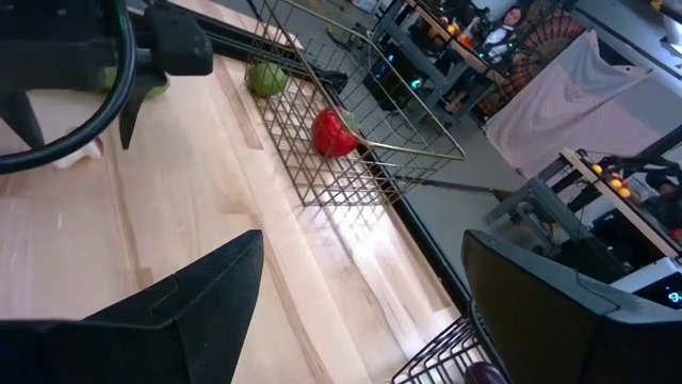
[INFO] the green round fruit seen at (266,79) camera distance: 491mm.
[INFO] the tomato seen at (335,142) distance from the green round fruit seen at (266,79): 137mm.
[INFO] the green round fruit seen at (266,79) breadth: 56mm.
